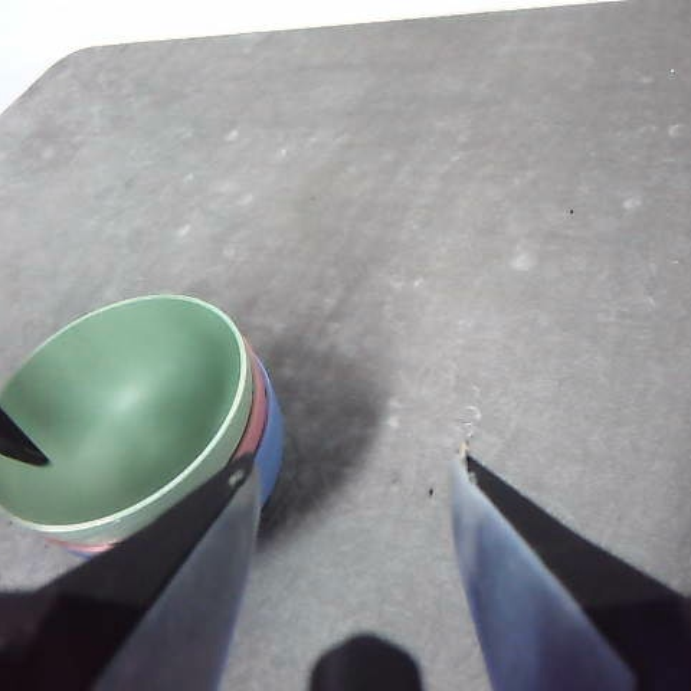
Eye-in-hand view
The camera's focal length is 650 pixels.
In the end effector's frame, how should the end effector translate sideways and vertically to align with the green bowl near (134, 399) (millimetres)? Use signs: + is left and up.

(+141, -112)

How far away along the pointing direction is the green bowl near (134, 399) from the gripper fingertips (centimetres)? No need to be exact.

26

